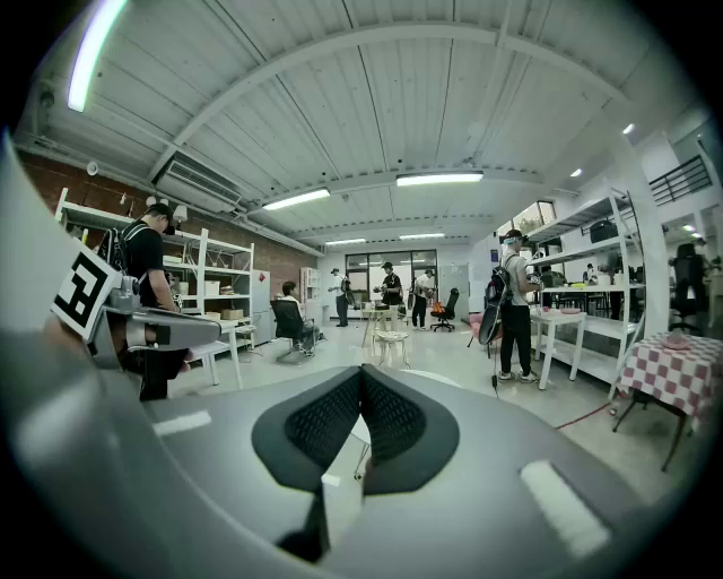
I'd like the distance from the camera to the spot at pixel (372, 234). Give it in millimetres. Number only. 4903
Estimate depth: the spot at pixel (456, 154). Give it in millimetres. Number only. 1807
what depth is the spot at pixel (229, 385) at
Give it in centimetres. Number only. 151.5
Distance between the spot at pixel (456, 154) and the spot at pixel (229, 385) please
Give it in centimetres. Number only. 405.3
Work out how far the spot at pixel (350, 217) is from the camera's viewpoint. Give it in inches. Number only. 153.9
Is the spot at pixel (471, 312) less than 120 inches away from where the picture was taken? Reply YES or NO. NO.
